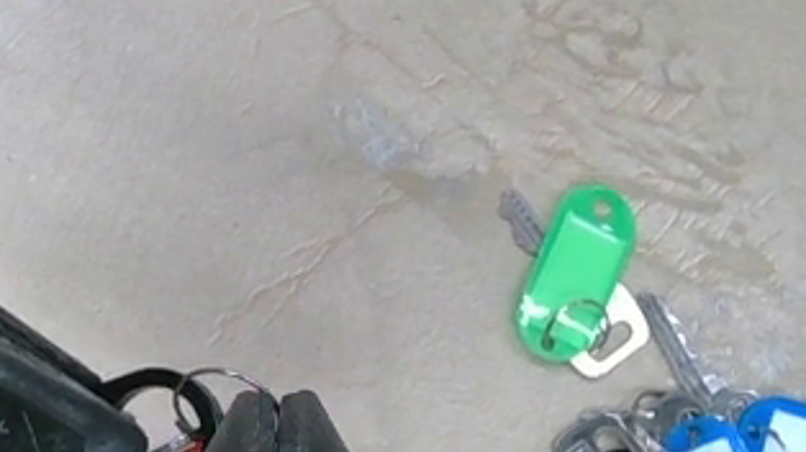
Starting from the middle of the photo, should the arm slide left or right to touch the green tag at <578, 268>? right
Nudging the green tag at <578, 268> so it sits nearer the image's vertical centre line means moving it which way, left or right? left
